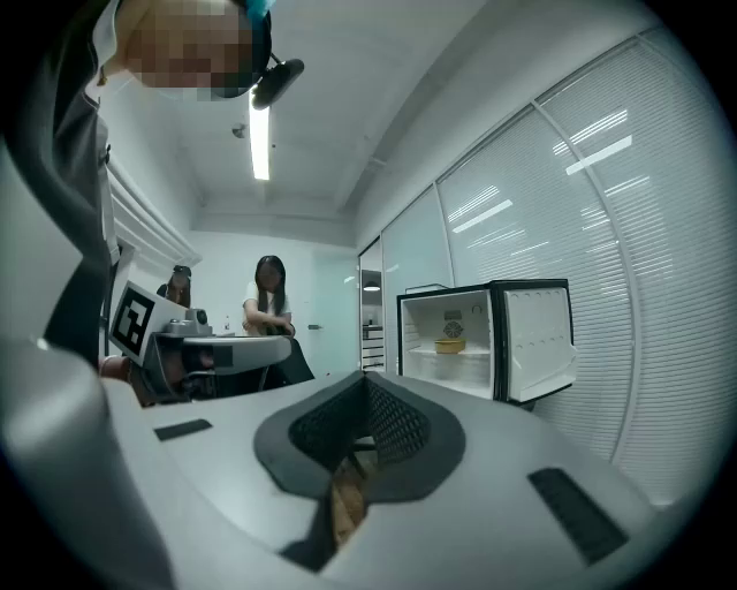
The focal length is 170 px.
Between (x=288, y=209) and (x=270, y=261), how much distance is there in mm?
2230

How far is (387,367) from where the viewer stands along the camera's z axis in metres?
2.106

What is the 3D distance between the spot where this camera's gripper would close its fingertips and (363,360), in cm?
295.8

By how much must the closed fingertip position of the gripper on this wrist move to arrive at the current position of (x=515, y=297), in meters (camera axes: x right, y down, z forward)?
(0.521, -0.030, 0.399)

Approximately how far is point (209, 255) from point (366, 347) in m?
2.954

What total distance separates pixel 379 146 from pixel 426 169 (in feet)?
3.184

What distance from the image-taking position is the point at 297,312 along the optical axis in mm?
2546

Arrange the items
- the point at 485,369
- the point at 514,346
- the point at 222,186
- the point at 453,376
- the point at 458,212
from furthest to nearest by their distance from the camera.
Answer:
the point at 222,186, the point at 458,212, the point at 453,376, the point at 485,369, the point at 514,346

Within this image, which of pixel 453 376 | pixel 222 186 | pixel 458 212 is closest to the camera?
pixel 453 376

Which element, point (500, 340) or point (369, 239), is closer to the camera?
point (500, 340)

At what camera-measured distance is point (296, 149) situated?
6.108 ft

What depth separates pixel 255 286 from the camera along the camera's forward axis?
106.7 centimetres

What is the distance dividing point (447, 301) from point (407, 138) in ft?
7.386

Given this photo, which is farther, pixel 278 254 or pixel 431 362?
pixel 278 254

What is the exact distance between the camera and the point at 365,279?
118.43 inches

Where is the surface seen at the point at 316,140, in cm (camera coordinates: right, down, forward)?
(-68.2, -195.7, 177.8)

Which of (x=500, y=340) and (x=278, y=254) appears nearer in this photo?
(x=500, y=340)

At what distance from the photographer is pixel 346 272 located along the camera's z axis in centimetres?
301.6

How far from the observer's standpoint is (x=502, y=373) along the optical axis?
0.470 m

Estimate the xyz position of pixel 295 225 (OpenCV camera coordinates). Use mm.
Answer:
(-1268, -1140, 2767)

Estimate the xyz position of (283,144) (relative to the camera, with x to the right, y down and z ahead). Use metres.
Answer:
(-1.120, -1.933, 1.751)

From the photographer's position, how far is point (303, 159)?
2.054 m

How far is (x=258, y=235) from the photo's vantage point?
246.1 centimetres

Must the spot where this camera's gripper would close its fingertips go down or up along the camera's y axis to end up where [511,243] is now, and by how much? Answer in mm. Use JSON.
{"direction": "up", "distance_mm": 350}

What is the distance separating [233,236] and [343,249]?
1871mm

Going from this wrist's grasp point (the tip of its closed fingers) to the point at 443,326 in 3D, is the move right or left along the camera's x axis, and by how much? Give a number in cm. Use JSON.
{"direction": "right", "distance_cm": 39.7}

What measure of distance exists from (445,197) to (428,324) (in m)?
1.173
